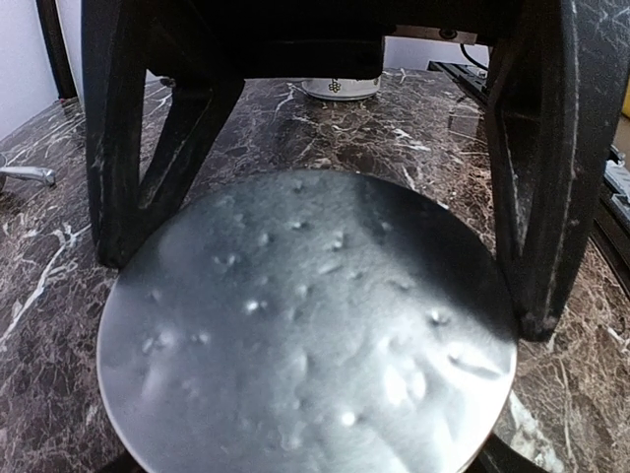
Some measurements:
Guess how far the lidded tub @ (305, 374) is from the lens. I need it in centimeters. Roughly 5.0cm from the viewpoint.
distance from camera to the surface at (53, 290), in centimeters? About 14.8cm from the camera.
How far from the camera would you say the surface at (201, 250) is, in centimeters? Estimated at 7.0cm.
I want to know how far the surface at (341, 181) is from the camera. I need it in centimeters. About 8.5cm from the camera.
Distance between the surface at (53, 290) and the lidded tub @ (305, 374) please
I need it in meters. About 0.169m apart.
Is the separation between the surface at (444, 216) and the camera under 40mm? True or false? false
